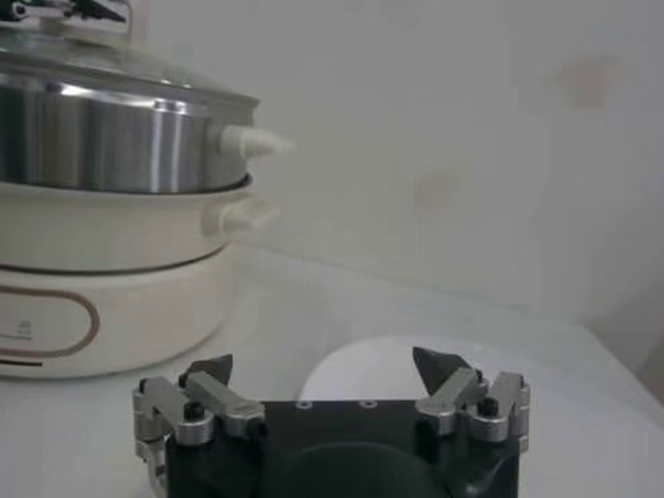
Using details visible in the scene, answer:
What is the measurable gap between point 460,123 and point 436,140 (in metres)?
0.036

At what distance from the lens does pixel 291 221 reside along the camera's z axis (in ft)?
2.184

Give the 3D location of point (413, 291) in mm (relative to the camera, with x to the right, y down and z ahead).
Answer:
(114, 61, 642)

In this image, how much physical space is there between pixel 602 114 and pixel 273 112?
0.425m

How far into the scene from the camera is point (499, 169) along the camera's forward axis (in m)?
0.612

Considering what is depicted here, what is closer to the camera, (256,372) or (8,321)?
(8,321)

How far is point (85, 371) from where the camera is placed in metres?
0.308

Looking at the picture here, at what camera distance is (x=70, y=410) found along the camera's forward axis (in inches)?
11.53

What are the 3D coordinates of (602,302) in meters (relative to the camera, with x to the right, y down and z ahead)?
(0.380, 0.075, 0.646)

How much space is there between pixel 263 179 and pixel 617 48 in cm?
47.5

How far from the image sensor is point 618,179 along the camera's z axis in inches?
23.55

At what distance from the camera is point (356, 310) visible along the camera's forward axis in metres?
0.543

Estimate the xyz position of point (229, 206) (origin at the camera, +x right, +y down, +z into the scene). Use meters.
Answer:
(-0.080, -0.033, 0.343)

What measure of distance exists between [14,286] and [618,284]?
70.2 centimetres

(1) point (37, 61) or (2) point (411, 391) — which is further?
(2) point (411, 391)

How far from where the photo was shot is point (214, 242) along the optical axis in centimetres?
35.2

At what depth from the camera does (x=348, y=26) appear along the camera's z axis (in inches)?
23.14

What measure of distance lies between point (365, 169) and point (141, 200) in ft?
1.294

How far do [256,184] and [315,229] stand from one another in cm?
11.0

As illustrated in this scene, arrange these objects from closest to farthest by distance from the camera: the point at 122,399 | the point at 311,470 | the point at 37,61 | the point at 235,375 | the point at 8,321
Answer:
the point at 311,470, the point at 37,61, the point at 8,321, the point at 122,399, the point at 235,375

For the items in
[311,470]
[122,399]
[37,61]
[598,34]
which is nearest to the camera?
[311,470]

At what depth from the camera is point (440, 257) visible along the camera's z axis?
65.5 centimetres

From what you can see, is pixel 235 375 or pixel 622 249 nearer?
pixel 235 375
